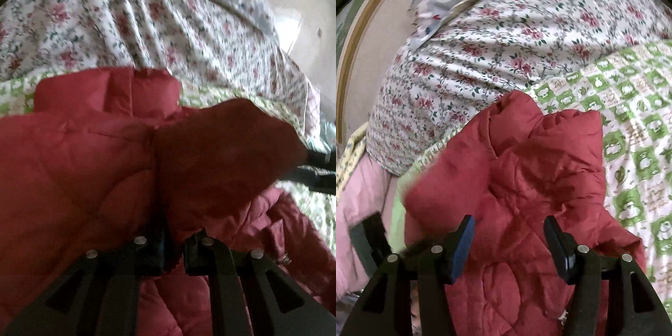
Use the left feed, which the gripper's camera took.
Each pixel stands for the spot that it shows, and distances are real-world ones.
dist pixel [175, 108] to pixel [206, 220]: 226 mm
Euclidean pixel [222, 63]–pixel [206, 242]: 492 mm
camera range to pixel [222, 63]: 385 mm
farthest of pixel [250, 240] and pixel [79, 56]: pixel [79, 56]
